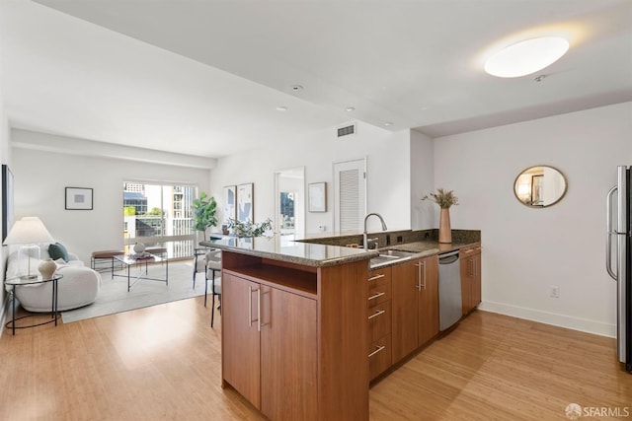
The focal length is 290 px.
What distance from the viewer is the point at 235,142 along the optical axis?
600cm

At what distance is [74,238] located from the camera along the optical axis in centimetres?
618

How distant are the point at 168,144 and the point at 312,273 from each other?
217 inches

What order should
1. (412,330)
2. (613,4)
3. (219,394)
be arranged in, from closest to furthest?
(613,4)
(219,394)
(412,330)

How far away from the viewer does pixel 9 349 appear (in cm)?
283

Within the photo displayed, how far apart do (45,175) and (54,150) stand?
24.4 inches

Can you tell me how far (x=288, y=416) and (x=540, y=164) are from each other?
3.75 metres

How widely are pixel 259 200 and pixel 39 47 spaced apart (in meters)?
4.22

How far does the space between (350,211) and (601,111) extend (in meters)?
3.09

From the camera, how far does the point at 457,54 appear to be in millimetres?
2088

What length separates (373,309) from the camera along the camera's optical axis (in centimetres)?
220

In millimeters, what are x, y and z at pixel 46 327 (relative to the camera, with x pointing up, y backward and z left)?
(-1335, -3348, 3057)

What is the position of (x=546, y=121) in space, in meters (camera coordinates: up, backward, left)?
(1.03, -3.43, -2.68)

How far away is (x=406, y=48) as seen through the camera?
6.59 feet

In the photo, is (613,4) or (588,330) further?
(588,330)

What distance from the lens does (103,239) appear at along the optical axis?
21.5 ft

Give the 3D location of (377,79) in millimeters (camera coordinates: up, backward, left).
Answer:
(1095, -2457, -515)

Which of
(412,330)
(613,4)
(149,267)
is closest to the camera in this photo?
(613,4)

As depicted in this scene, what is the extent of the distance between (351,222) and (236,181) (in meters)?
3.58

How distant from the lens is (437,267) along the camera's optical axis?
9.73ft

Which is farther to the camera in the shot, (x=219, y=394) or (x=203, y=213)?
(x=203, y=213)

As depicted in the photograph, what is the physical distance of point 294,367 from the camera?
5.24ft

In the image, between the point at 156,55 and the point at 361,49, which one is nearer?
the point at 361,49
